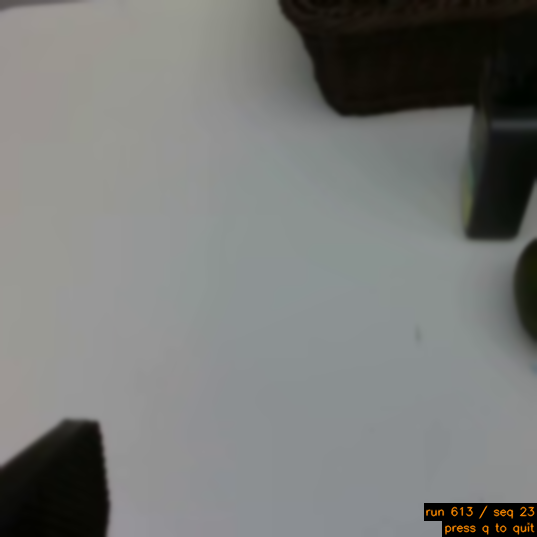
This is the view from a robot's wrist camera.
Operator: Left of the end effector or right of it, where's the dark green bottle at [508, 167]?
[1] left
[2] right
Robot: 2
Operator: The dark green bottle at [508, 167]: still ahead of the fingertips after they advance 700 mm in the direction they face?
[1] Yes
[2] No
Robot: 2
